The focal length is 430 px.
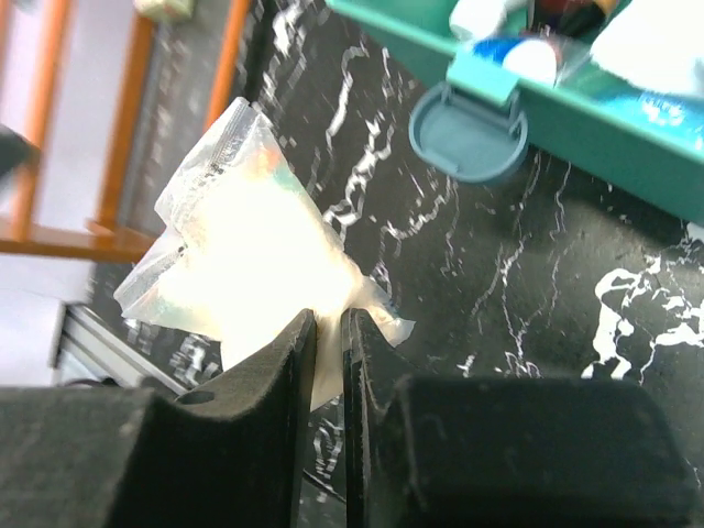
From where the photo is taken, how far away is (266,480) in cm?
6.1

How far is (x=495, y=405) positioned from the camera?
0.109ft

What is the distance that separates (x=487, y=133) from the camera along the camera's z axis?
0.17 m

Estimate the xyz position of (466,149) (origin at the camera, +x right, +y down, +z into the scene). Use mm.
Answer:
(45, -47, 170)

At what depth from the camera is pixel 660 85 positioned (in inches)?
7.14

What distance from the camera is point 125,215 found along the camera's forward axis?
51.5cm

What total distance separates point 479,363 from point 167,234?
0.20 metres

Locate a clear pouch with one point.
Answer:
[249, 237]

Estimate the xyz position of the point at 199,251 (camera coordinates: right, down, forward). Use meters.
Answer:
(-0.053, -0.006, 0.150)

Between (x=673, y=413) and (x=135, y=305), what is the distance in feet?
0.83

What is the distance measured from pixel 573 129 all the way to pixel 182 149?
0.41 m

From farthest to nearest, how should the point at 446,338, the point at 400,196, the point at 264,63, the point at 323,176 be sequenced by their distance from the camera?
the point at 264,63 → the point at 323,176 → the point at 400,196 → the point at 446,338

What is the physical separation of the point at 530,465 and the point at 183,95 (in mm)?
520

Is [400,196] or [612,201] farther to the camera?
[400,196]

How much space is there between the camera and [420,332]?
295mm

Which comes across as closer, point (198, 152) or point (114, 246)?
point (198, 152)

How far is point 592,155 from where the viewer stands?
0.611ft

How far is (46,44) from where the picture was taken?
0.29 m
